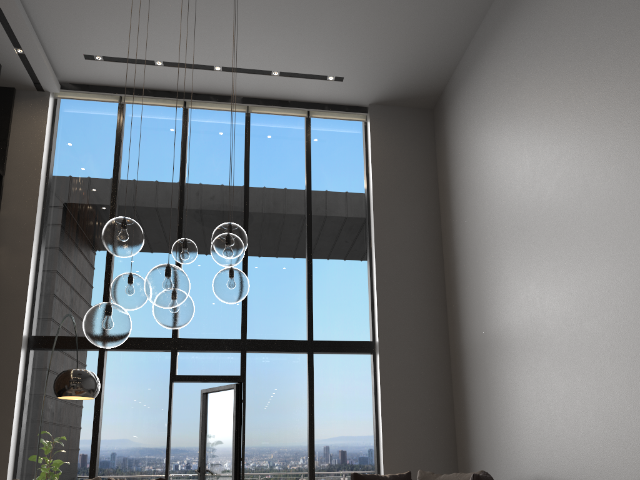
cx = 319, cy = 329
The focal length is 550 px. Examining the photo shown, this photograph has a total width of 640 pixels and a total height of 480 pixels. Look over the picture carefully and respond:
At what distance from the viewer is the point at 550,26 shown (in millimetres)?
4932

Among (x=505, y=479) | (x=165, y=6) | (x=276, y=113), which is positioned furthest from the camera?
(x=276, y=113)

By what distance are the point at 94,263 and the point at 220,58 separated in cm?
305

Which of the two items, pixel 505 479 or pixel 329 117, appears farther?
pixel 329 117

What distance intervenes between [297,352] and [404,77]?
3.92 meters

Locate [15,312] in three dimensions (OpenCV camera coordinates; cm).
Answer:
(-360, -20, 646)

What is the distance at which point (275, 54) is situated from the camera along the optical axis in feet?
22.4

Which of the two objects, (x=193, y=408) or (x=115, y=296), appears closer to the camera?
(x=115, y=296)

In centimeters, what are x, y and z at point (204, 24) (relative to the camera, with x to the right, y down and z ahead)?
(-134, -354, 634)

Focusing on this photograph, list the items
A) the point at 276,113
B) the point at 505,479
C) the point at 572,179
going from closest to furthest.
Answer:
the point at 572,179 < the point at 505,479 < the point at 276,113

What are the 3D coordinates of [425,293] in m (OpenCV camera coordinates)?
(1.41, -0.47, 7.29)

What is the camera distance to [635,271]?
381 cm

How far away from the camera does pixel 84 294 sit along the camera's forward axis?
690 centimetres

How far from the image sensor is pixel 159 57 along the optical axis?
22.5 ft

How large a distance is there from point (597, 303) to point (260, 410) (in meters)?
4.12

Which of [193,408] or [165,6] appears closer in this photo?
[165,6]

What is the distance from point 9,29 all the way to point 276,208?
363 centimetres

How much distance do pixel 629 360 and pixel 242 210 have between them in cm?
518

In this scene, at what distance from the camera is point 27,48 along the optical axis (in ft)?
21.0

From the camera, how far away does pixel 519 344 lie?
5386mm

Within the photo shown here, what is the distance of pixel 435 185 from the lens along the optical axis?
7.68 meters

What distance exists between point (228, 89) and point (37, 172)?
271 cm

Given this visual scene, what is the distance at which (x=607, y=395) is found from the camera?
4.08 metres
